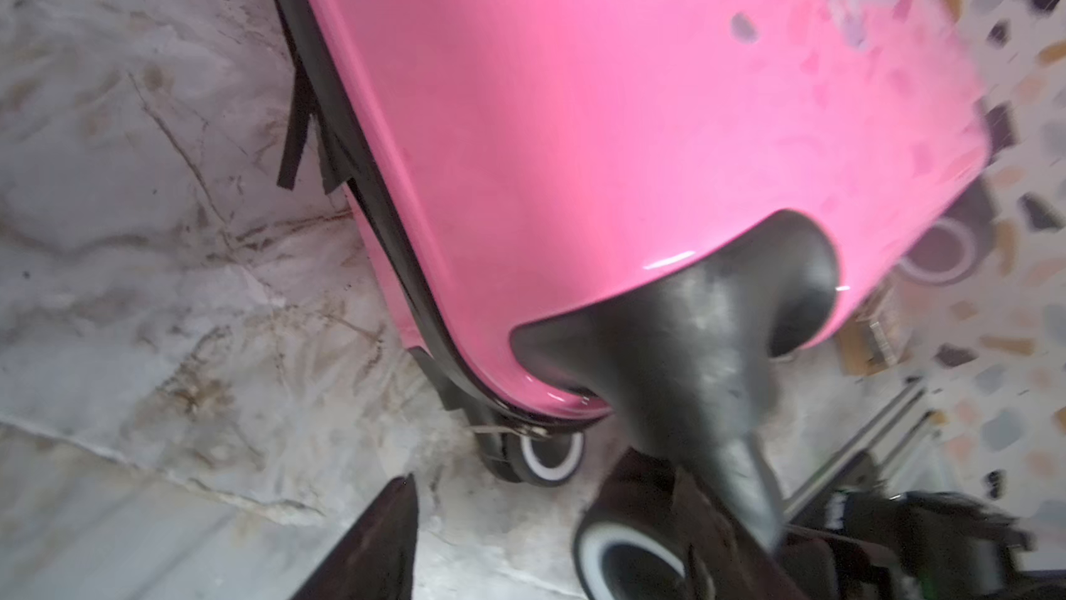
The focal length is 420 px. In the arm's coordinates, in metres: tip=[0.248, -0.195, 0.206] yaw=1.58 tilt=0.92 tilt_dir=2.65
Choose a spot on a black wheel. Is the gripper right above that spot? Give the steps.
Black wheel: at (546, 462)
Spot straight below the gripper: (380, 434)
Offset right in the image ≈ 0.084 m
Offset up in the image ≈ -0.015 m
Image right, in the arm's axes = (cos(yaw), sin(yaw)) = (cos(1.58), sin(1.58)) = (-0.009, 1.000)
Image up, in the arm's axes = (-sin(yaw), cos(yaw)) = (-1.000, -0.009)
Move = offset right × image right + offset up × image up = 0.084 × (-0.009, 1.000) + (-0.015) × (-1.000, -0.009) = (0.014, 0.084) m
New position = tip + move = (0.248, -0.195) + (0.014, 0.084) = (0.262, -0.111) m
Length of the move = √(0.014² + 0.084²) = 0.085 m
Lined up (within 0.02 m)? 0.085 ≥ 0.02, so no
